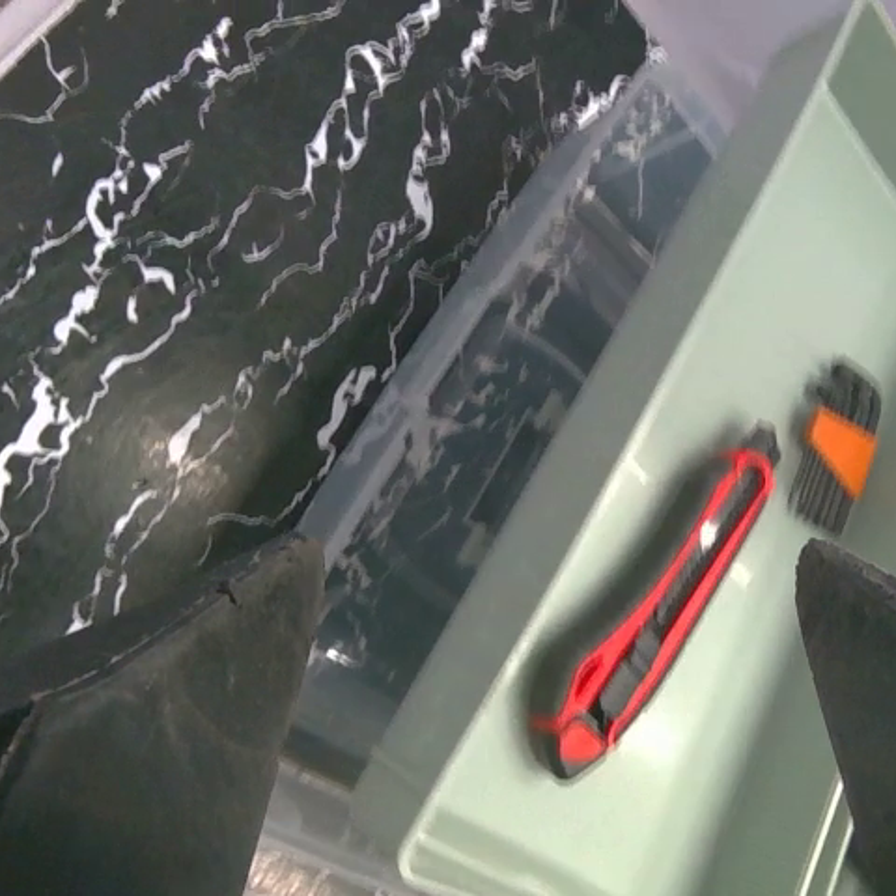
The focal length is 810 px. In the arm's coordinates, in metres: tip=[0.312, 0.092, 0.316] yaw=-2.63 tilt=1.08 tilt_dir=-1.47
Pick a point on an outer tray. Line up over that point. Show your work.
Outer tray: at (842, 252)
Going straight down, the gripper lands at: (188, 520)
Gap right in the image: about 0.244 m
Gap up in the image: about 0.129 m
Image right, in the arm's axes = (cos(yaw), sin(yaw)) = (cos(-2.63), sin(-2.63)) = (-0.872, -0.490)
Image up, in the arm's axes = (-sin(yaw), cos(yaw)) = (0.490, -0.872)
Move = gap right * image right + gap up * image up = 0.244 * (-0.872, -0.490) + 0.129 * (0.490, -0.872) = (-0.150, -0.232) m
Goal = tip + move = (0.312, 0.092) + (-0.150, -0.232) = (0.162, -0.140) m
Distance to move = sqrt((-0.150)^2 + (-0.232)^2) = 0.276 m
Lined up to begin with (within 0.02 m)? 0.276 >= 0.02, so no
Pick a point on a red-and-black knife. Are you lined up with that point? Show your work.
Red-and-black knife: at (607, 680)
Going straight down, the gripper lands at: (188, 520)
Gap right in the image: about 0.092 m
Gap up in the image: about -0.051 m
Image right, in the arm's axes = (cos(yaw), sin(yaw)) = (cos(-2.63), sin(-2.63)) = (-0.872, -0.490)
Image up, in the arm's axes = (-sin(yaw), cos(yaw)) = (0.490, -0.872)
Move = gap right * image right + gap up * image up = 0.092 * (-0.872, -0.490) + (-0.051) * (0.490, -0.872) = (-0.105, -0.001) m
Goal = tip + move = (0.312, 0.092) + (-0.105, -0.001) = (0.207, 0.091) m
Distance to move = sqrt((-0.105)^2 + (-0.001)^2) = 0.105 m
Lined up (within 0.02 m)? 0.105 >= 0.02, so no
